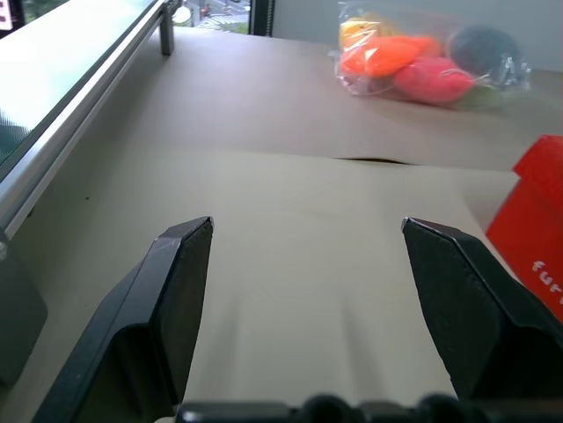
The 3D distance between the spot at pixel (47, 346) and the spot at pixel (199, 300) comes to 5 inches.
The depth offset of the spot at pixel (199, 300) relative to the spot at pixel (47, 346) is -3 inches.
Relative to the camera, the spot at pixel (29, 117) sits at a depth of 7 inches.
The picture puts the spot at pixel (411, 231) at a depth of 4 inches.
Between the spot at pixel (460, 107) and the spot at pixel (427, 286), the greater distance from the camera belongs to the spot at pixel (460, 107).
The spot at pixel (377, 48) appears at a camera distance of 16 inches.
